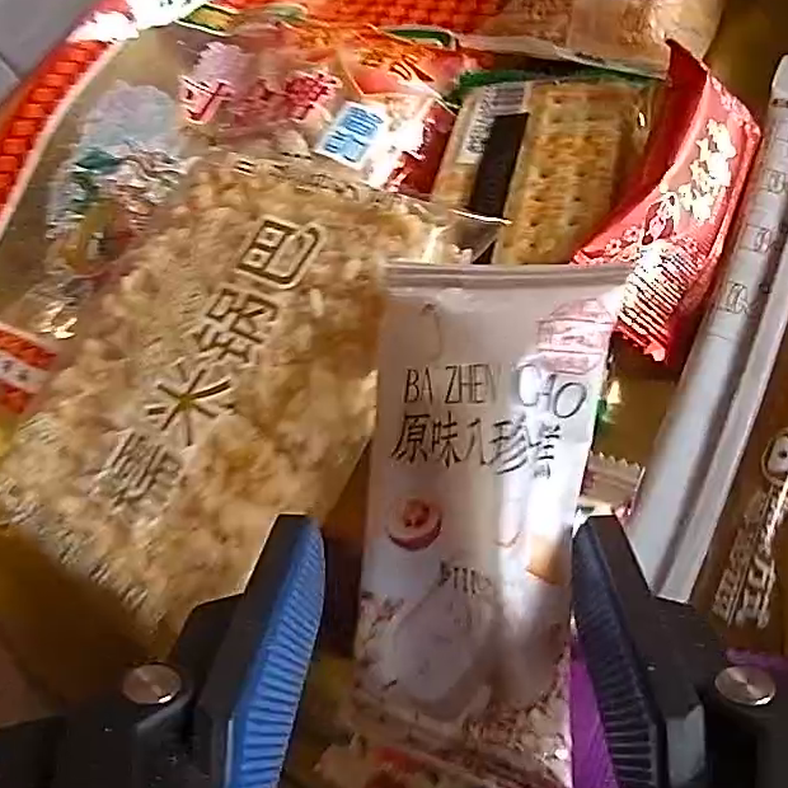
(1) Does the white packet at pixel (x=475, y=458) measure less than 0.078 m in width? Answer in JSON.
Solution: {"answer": true}
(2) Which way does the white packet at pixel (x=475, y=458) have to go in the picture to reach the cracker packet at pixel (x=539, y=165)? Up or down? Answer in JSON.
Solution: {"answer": "up"}
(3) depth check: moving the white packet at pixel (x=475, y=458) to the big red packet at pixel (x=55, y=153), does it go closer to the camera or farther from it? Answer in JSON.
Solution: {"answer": "farther"}
